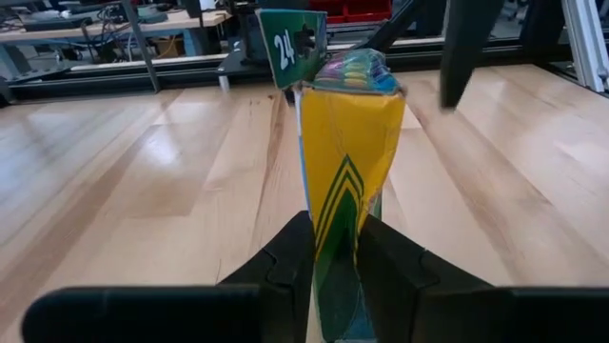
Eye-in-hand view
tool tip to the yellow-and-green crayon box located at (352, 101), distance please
5.1 centimeters
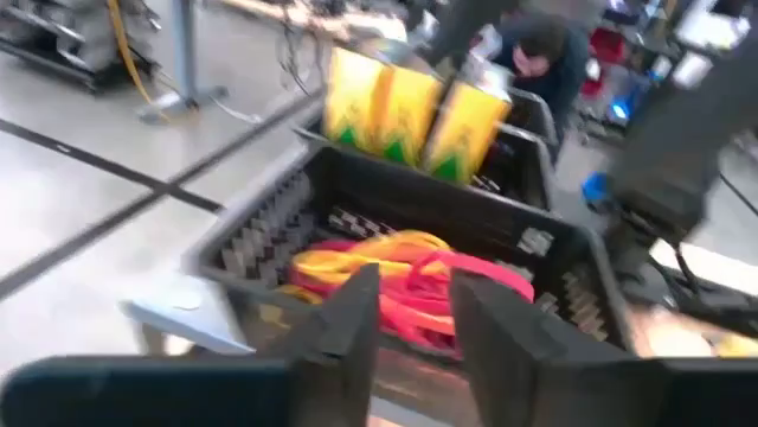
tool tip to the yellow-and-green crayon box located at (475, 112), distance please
12.8 centimeters
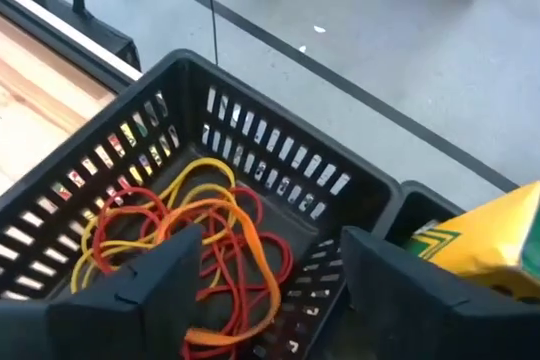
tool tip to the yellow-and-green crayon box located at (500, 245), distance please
6.0 centimeters
